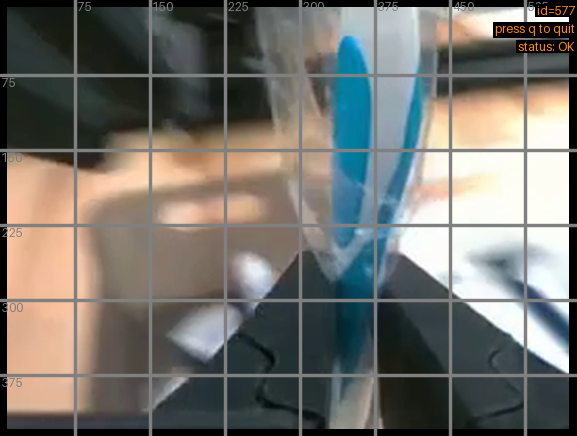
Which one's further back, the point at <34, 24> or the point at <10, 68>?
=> The point at <34, 24>.
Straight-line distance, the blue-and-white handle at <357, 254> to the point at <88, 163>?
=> About 45 millimetres.
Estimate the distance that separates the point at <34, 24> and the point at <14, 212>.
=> About 421 millimetres.
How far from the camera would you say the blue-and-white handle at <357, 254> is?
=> About 90 millimetres.
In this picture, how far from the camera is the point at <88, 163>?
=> About 106 millimetres.
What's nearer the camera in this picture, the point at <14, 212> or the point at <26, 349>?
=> The point at <26, 349>.
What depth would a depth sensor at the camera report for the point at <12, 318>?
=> About 425 millimetres.
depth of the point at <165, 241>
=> About 401 millimetres.
